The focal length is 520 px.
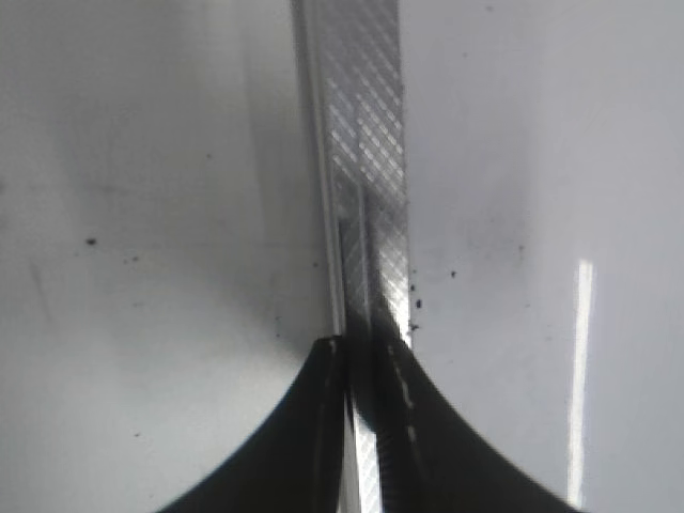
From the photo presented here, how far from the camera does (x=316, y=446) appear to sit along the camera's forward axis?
0.077m

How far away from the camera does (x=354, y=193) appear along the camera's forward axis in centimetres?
11.0

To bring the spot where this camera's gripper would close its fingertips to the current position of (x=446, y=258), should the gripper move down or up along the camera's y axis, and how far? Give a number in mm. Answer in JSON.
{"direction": "up", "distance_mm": 27}

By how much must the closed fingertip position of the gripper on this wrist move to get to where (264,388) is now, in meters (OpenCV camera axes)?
(-0.021, 0.004, 0.006)

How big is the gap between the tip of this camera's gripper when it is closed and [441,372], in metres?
0.027

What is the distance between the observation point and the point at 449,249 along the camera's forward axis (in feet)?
0.410

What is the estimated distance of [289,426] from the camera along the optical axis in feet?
0.270

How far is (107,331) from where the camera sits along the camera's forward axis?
11.5 cm

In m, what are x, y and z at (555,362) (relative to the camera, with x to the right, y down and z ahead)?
(0.057, 0.033, 0.142)

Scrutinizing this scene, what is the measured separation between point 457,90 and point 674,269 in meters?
0.082

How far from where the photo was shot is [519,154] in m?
0.123

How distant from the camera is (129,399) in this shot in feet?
0.393

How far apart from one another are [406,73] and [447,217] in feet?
0.111

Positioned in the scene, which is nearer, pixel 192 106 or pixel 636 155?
pixel 192 106

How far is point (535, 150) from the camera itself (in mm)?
124

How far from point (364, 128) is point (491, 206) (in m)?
0.038

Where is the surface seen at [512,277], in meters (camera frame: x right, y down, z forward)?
(0.042, 0.010, 0.131)

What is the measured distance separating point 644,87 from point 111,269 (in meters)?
0.129

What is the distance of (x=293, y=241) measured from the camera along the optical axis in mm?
118

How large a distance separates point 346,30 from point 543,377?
103 mm

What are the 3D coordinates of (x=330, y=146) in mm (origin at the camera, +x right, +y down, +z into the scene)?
(-2, -19, 107)

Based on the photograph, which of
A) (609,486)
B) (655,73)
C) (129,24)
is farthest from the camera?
(609,486)

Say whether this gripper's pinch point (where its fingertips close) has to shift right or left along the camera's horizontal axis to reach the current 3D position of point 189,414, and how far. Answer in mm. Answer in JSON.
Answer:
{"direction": "left", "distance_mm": 38}

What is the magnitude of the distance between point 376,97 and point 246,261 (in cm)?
4.5

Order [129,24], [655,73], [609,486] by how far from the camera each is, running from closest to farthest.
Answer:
[129,24] → [655,73] → [609,486]

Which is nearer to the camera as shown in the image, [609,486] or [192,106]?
[192,106]
